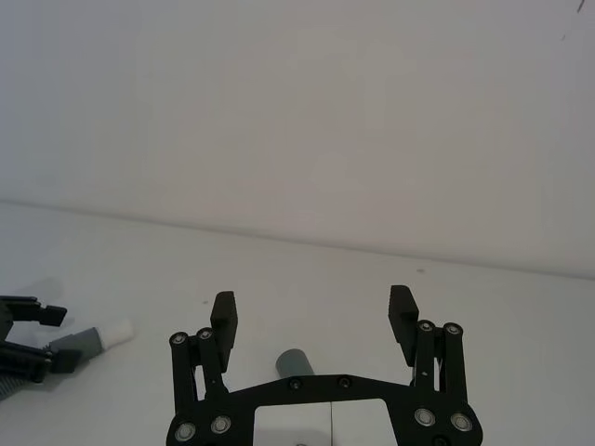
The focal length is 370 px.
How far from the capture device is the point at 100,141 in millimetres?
530

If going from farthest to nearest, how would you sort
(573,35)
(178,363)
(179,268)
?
(179,268) → (573,35) → (178,363)

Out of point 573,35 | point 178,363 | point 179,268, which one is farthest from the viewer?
point 179,268

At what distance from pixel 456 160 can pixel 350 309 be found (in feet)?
0.707

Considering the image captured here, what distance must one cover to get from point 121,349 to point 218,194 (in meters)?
0.251

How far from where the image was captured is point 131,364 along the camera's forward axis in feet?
1.101

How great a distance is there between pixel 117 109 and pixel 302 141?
0.856 feet

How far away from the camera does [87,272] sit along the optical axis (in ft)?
1.515

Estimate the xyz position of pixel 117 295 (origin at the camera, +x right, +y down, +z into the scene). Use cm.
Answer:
(-20.9, 8.5, 42.7)

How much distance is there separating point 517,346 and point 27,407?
448 mm

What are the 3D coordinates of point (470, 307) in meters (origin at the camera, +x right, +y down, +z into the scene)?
(0.198, 0.095, 0.411)

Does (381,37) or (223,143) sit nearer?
(381,37)

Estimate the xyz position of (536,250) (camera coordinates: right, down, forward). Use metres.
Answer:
(0.316, 0.036, 0.475)

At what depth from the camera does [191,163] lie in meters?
0.516

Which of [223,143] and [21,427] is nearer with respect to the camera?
[21,427]

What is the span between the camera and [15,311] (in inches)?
11.25

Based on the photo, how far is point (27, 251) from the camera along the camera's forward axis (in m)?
0.498

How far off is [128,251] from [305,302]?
258 millimetres

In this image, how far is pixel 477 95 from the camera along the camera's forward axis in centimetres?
39.5

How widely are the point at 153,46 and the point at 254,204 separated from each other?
0.236 meters

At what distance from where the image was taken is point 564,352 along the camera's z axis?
363 mm

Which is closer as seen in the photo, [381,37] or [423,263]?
[381,37]

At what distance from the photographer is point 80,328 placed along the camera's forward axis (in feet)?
1.256
